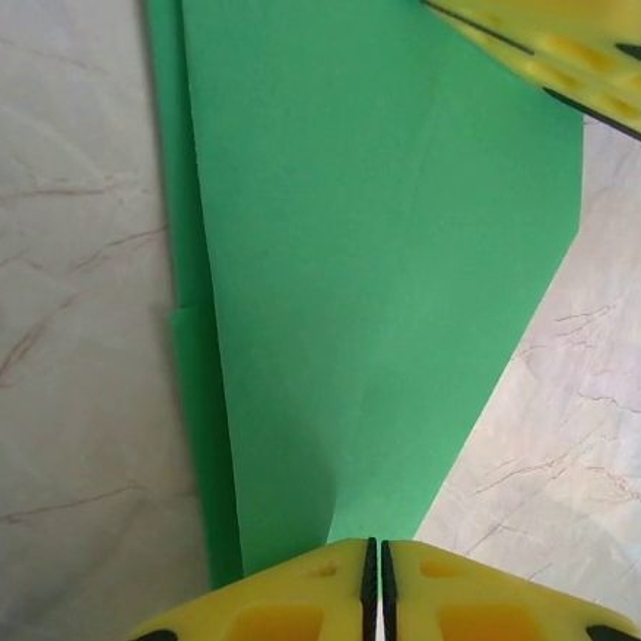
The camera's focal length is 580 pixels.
whats the distance to the green paper seen at [390, 181] from the gripper fingers
[cm] Answer in JSON.
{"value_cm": 6.2}
